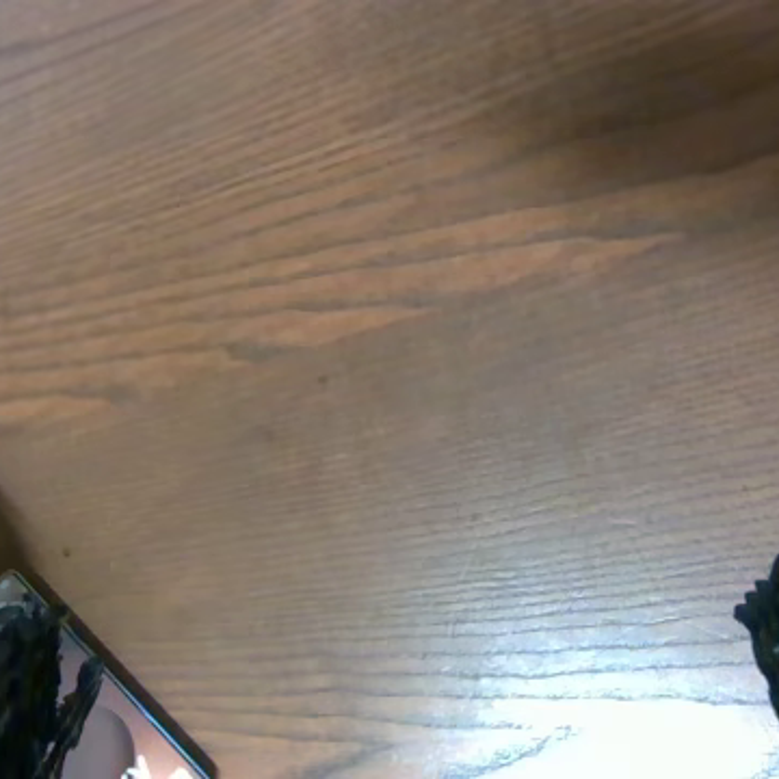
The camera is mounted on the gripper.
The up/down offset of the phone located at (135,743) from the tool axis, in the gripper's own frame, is 9.3 inches down.
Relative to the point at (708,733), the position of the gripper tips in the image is higher.
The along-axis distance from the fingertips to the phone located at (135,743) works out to 6.7 inches.
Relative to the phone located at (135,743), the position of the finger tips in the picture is higher.
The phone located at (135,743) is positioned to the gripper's left.
